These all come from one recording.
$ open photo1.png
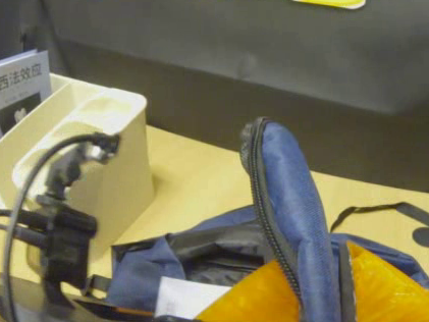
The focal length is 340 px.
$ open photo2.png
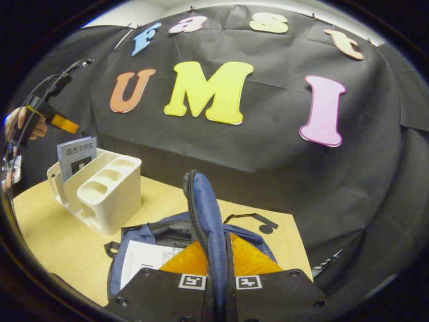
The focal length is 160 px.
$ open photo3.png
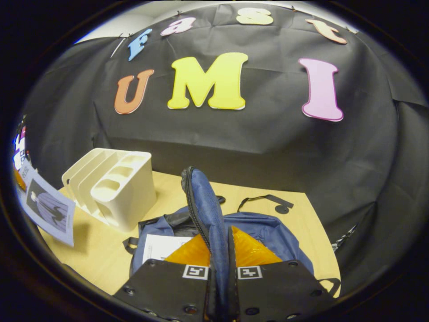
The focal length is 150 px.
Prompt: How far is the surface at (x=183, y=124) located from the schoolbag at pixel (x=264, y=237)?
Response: ~56.8 cm

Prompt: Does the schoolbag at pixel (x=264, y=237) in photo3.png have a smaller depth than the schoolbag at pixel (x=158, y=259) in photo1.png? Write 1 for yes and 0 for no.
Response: 1

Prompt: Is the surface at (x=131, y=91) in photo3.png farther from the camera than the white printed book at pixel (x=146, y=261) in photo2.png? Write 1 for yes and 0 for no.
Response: 1

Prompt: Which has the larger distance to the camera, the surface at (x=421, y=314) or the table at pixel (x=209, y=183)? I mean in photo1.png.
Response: The table at pixel (x=209, y=183)

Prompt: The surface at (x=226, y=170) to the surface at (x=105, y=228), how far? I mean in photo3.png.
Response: ~53.3 cm

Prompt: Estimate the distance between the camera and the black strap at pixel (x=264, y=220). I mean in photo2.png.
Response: ~53.2 cm

